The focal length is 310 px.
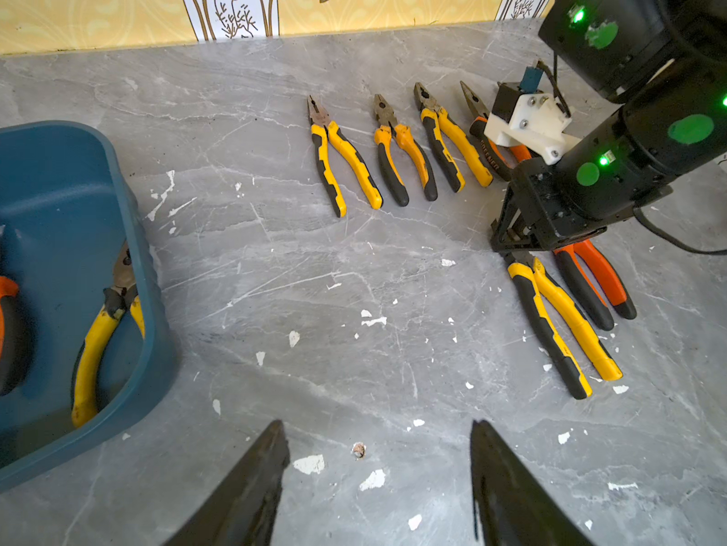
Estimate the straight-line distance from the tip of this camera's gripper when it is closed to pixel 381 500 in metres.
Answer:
0.165

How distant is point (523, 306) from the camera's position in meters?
0.299

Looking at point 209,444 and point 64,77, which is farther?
point 64,77

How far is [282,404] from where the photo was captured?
0.799 ft

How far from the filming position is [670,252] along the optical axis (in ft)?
1.143

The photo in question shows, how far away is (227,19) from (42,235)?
373 mm

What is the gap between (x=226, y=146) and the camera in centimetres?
35.0

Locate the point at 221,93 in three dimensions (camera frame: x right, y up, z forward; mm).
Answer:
(-179, 214, 388)

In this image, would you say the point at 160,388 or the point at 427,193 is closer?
the point at 160,388

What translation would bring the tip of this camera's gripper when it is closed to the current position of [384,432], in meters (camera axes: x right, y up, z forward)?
(0.013, -0.069, 0.145)

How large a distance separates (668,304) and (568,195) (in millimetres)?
234

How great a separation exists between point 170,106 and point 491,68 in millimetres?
468

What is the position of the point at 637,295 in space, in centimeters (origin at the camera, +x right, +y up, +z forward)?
(29.8, -2.2, 32.0)

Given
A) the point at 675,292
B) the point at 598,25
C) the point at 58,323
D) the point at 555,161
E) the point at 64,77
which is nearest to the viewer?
the point at 598,25

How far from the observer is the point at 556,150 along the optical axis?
0.221 m

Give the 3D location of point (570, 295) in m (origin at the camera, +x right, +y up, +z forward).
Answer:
(0.216, -0.022, 0.310)

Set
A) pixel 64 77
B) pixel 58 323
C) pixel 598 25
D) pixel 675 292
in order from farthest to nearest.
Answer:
1. pixel 64 77
2. pixel 675 292
3. pixel 58 323
4. pixel 598 25

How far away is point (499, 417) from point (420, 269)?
0.458 ft

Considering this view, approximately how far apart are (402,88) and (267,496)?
47.1cm

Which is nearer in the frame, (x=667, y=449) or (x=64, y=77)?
(x=667, y=449)

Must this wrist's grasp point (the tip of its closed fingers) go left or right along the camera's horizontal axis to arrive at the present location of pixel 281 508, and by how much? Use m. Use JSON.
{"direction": "left", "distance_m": 0.060}

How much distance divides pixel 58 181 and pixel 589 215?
438 mm

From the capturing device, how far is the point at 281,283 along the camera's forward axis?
0.939ft

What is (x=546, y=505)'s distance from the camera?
0.064m

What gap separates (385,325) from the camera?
27.8cm

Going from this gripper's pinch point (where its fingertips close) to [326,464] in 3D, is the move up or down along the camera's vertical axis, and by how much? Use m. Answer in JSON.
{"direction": "down", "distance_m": 0.084}

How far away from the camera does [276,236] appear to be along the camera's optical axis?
306 millimetres
